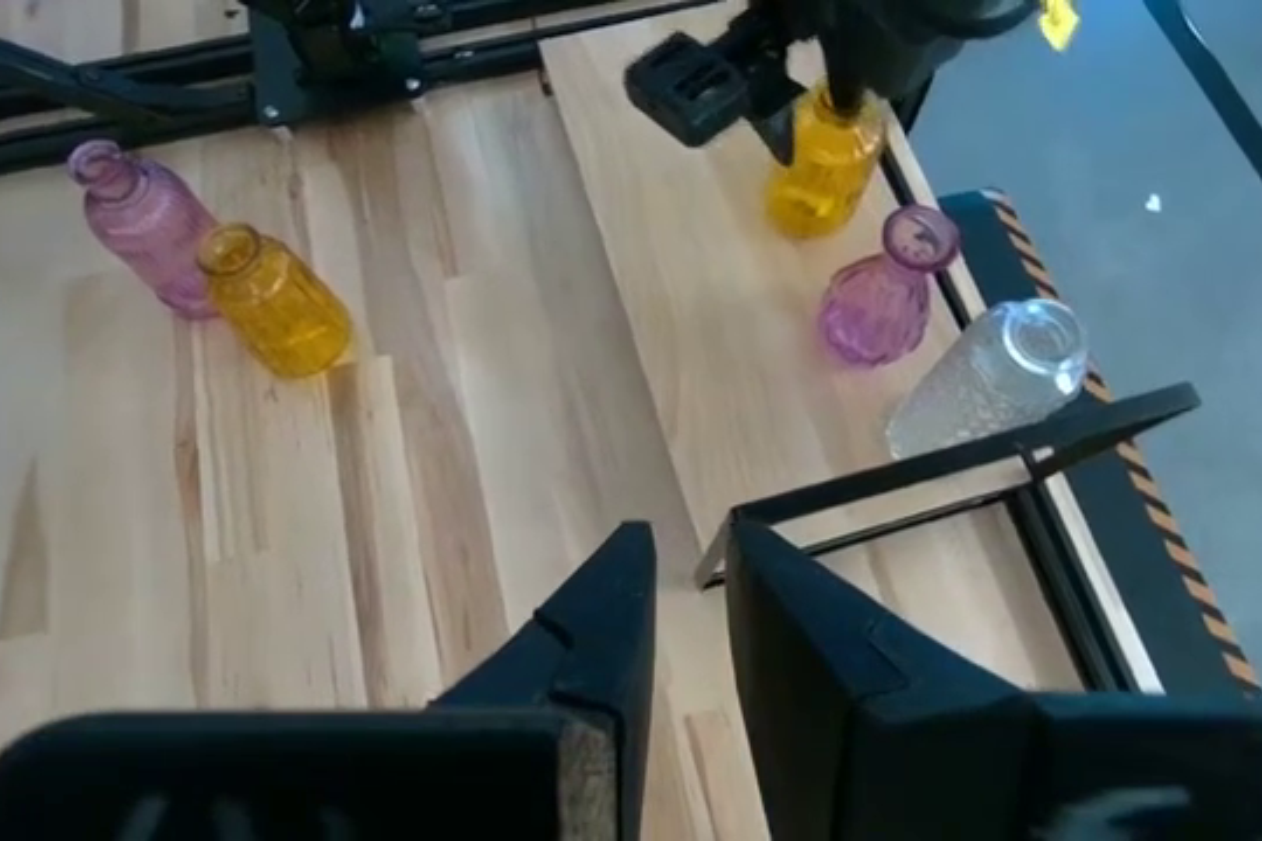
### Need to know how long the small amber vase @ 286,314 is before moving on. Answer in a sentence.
The real-world length of the small amber vase @ 286,314 comes to approximately 4.4 inches.

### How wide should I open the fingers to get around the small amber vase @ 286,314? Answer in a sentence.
Width-wise, the small amber vase @ 286,314 comes in at 2.2 inches.

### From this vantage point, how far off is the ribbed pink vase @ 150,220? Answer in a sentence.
The camera sees the ribbed pink vase @ 150,220 at a depth of 17.5 inches.

